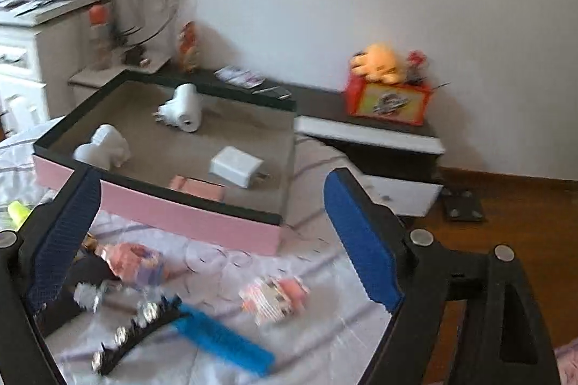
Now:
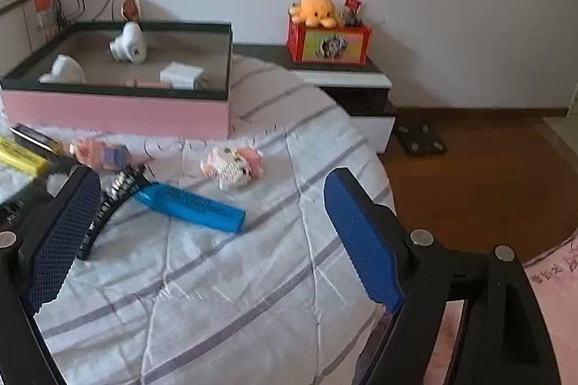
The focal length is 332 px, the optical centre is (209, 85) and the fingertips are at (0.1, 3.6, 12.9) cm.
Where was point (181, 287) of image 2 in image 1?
out of view
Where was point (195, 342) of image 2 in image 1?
out of view
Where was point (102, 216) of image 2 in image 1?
[128, 341]
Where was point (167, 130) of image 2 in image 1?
[210, 237]
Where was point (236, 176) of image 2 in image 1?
[274, 315]
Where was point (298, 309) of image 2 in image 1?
out of view
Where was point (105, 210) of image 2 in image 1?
[132, 334]
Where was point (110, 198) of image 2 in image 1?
[140, 324]
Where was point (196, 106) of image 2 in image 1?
[244, 224]
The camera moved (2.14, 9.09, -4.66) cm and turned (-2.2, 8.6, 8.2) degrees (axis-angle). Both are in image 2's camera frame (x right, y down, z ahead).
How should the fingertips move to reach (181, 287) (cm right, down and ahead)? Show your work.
In image 1: out of view, so can't triangulate
Depth by eye ~ 19.1 cm
Right of the camera ~ -1.9 cm
Down from the camera ~ 13.5 cm
From the fingertips = (right, down, depth) - fingertips = (-1.9, 13.5, 19.1) - (0.1, 3.6, 12.9) = (-2.0, 9.9, 6.2) cm
Is that point where the fingertips would close? no
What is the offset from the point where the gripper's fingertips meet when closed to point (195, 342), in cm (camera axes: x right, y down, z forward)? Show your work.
In image 1: out of view, so can't triangulate
Depth by eye ~ 15.3 cm
Right of the camera ~ -0.9 cm
Down from the camera ~ 15.3 cm
From the fingertips = (right, down, depth) - fingertips = (-0.9, 15.3, 15.3) - (0.1, 3.6, 12.9) = (-1.0, 11.7, 2.4) cm
Is that point where the fingertips would close? no
